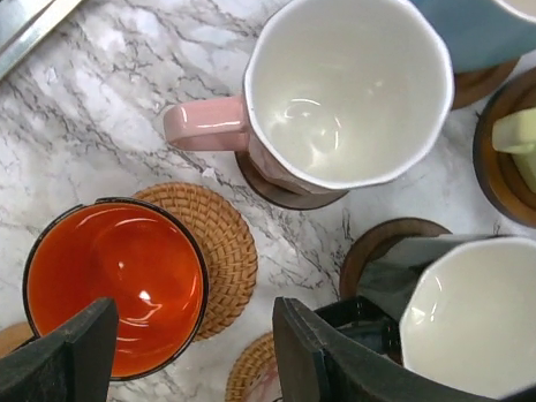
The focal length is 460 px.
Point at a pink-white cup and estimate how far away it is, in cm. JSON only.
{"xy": [346, 81], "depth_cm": 23.7}
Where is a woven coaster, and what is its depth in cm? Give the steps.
Position in the image: (209, 242)
Edge pixels: (179, 182), (236, 317)
Size in the image = √((236 - 179)² + (317 - 182)²) = 147 px
True size ≈ 9.7 cm
Depth = focal length × true size / size in the image = 460 × 9.7 / 147 = 30.4 cm
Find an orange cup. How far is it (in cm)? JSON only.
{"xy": [115, 287], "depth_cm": 28.0}
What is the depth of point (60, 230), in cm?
22.1
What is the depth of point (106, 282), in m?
0.28
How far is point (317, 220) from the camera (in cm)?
30.4
